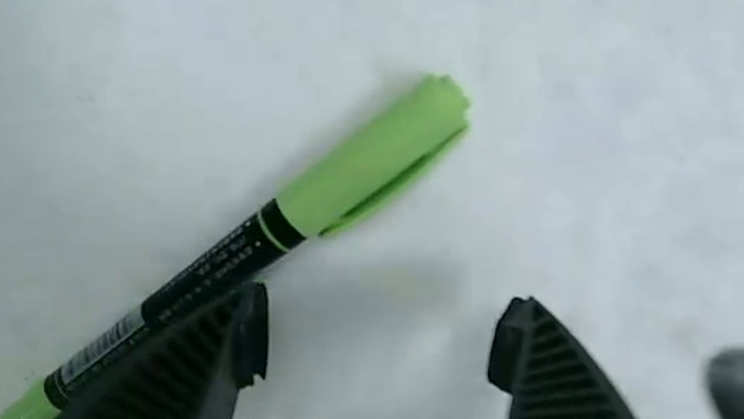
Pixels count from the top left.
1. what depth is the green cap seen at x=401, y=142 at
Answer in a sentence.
The depth of the green cap seen at x=401, y=142 is 126 millimeters.
